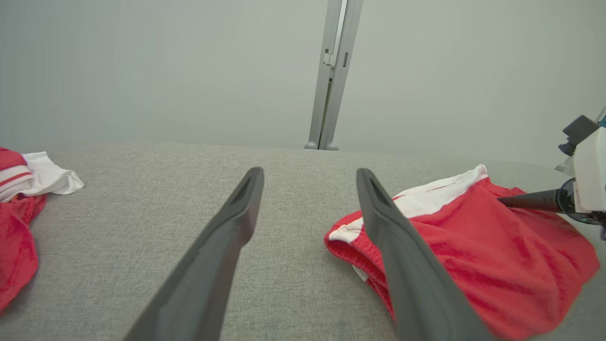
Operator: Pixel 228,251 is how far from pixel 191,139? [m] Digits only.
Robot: 0.676
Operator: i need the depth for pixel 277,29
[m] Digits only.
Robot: 0.544
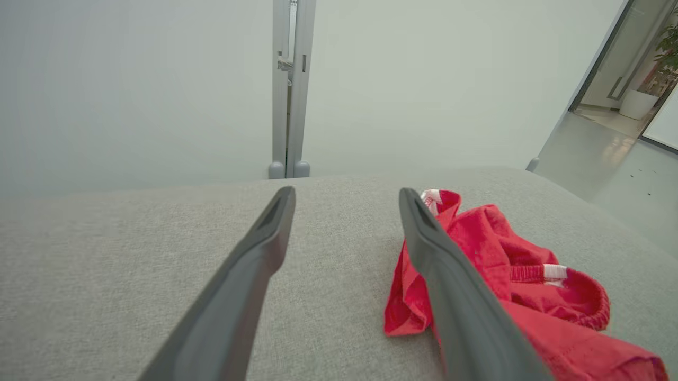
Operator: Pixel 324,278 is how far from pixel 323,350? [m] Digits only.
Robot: 0.062
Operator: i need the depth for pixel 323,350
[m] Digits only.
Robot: 0.187
